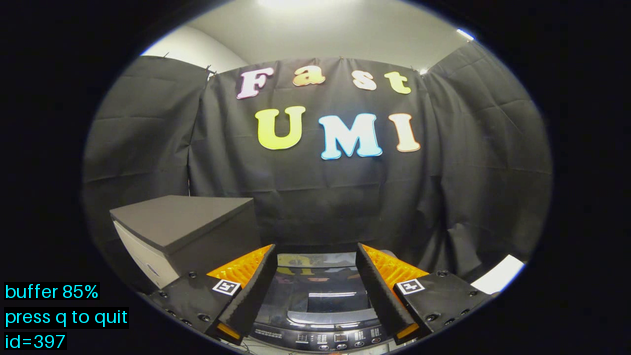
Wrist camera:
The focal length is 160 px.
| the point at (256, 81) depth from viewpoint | 891 mm |
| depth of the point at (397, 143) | 877 mm |
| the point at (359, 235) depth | 914 mm |
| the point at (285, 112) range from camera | 925 mm |
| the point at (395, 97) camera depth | 886 mm |
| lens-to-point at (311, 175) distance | 925 mm |
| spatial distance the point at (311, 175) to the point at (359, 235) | 505 mm |
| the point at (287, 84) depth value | 916 mm |
